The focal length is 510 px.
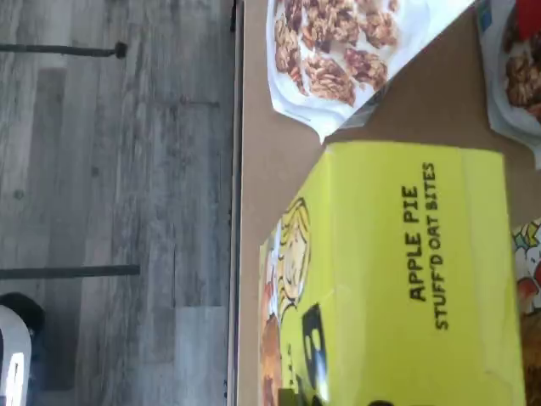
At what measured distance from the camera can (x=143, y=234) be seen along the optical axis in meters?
1.00

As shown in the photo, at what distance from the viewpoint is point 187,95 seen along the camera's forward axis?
1087 millimetres

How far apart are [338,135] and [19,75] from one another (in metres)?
0.98

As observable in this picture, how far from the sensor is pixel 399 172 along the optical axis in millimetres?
124

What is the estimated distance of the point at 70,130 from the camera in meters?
1.04

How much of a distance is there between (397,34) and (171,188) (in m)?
0.87

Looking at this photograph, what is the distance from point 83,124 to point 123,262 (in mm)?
297

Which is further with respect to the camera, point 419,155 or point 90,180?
point 90,180

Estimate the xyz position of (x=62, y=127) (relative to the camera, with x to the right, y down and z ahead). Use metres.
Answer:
(-0.418, -0.150, 1.045)

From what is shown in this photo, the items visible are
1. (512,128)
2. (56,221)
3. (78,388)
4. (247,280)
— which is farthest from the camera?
(56,221)

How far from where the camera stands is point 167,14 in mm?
1138

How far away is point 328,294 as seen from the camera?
122 mm

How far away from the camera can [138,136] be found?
3.454 ft

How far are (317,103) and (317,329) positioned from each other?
15.7 centimetres

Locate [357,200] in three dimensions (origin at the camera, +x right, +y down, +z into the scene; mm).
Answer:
(21, -1, 122)

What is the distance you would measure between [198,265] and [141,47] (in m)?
0.49

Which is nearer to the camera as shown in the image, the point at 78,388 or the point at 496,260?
the point at 496,260

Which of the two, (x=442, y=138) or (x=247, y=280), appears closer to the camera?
(x=247, y=280)

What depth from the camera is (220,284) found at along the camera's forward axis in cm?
98.4

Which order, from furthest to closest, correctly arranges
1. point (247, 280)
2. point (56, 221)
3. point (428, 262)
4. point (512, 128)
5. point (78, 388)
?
1. point (56, 221)
2. point (78, 388)
3. point (512, 128)
4. point (247, 280)
5. point (428, 262)

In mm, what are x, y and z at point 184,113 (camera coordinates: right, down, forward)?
(-179, -187, 1075)

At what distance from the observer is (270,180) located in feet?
0.94

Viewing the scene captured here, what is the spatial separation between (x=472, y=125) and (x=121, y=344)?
802 millimetres
